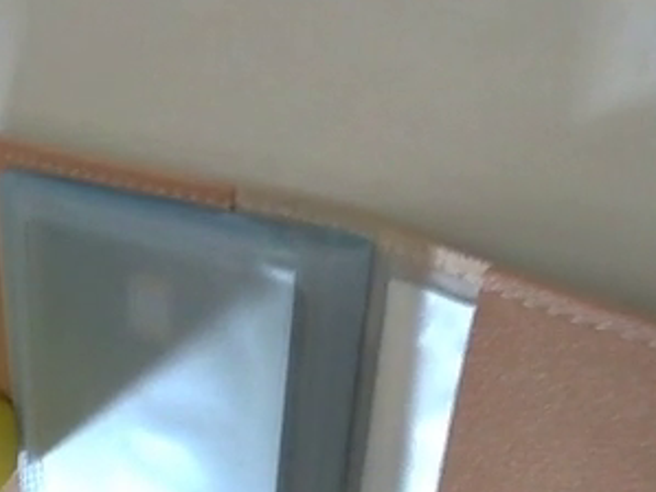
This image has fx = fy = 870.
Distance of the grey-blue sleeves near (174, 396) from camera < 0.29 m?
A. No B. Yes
B. Yes

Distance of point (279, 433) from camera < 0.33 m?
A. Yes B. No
A. Yes

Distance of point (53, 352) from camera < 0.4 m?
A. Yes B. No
A. Yes

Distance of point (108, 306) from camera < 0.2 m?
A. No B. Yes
B. Yes

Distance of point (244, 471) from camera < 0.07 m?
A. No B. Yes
A. No

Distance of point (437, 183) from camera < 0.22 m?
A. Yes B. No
A. Yes

